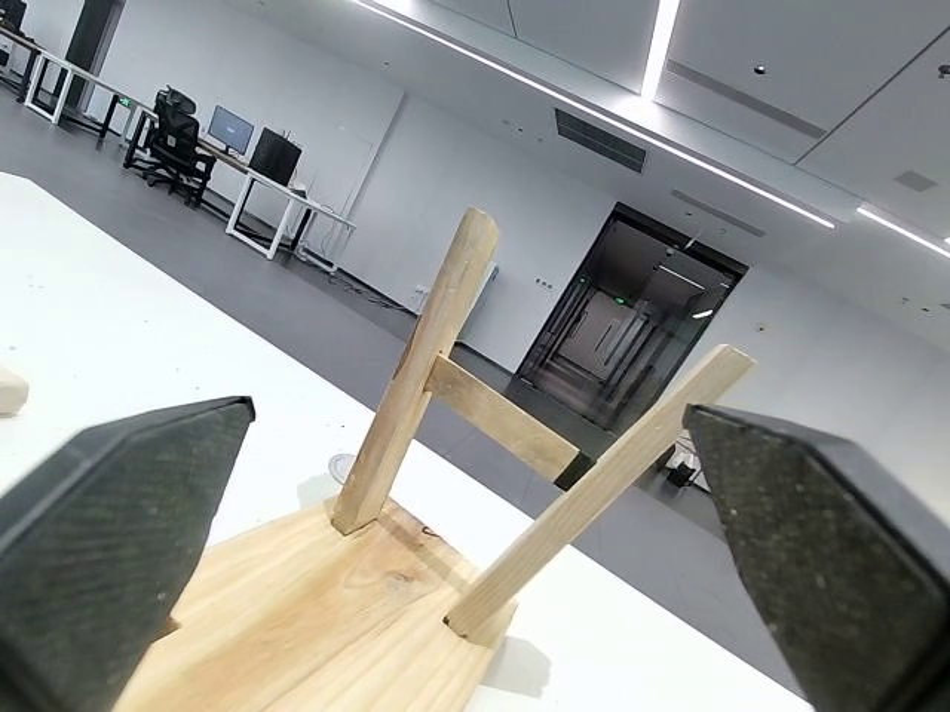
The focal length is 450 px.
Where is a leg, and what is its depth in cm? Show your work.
Pixel: (404, 404)
Edge pixels: (347, 533), (488, 216)
Apparent span = √((488 - 347)² + (533 - 216)²) = 347 px
Real span ≈ 20.9 cm
Depth = focal length · real span / apparent span = 450 · 20.9 / 347 = 27.1 cm
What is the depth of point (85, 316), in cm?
37.6
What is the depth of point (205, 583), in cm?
19.6
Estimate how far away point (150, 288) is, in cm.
49.7
